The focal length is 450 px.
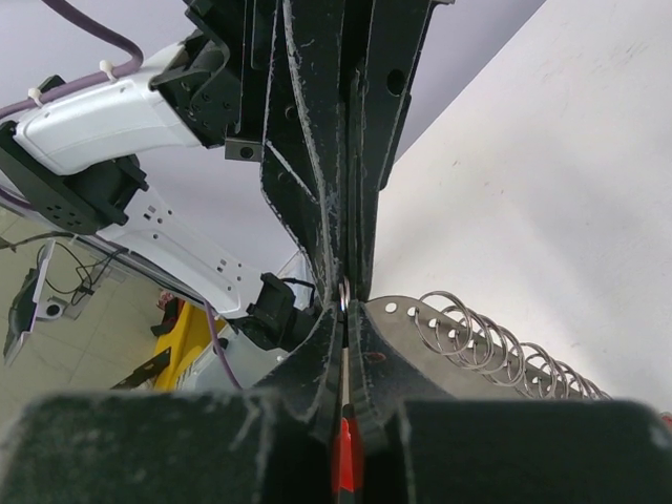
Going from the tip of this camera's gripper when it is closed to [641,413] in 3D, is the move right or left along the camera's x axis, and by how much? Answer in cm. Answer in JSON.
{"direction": "right", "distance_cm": 1.8}

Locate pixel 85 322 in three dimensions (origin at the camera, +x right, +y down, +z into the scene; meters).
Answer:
(-1.658, 0.471, 3.039)

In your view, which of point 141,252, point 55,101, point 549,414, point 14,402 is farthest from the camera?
point 14,402

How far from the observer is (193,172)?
837 mm

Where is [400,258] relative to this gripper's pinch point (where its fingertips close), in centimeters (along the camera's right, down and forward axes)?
(8.7, -0.9, 48.2)

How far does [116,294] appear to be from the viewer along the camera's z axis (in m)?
3.334

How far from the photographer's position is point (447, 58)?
750 millimetres

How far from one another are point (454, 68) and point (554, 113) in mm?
275

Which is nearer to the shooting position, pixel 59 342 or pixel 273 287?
pixel 273 287

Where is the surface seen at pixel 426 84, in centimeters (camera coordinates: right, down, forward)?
(15.6, -28.6, 77.1)

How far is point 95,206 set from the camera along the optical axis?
0.453 m

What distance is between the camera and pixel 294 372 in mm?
87

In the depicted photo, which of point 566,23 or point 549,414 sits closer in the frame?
point 549,414

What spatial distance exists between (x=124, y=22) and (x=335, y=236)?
67.4 centimetres

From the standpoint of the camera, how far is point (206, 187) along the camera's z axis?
858 mm

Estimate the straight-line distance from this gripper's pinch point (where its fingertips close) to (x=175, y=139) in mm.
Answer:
247

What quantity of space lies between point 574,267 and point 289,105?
322 mm

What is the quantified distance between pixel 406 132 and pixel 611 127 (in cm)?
41.5

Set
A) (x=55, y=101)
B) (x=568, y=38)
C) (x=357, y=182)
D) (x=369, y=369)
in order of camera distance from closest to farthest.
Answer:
(x=369, y=369), (x=357, y=182), (x=55, y=101), (x=568, y=38)

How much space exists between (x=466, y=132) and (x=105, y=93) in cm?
49.8

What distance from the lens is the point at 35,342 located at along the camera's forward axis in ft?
8.968

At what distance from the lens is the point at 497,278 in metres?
0.464

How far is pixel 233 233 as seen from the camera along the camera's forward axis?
92.1 centimetres

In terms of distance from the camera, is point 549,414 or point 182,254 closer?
point 549,414

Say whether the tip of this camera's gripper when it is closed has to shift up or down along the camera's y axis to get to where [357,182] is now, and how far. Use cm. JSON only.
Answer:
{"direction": "up", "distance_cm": 4.4}

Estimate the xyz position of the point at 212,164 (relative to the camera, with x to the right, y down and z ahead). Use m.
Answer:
(-0.223, -0.159, 0.832)

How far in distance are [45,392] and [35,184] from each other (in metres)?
2.726
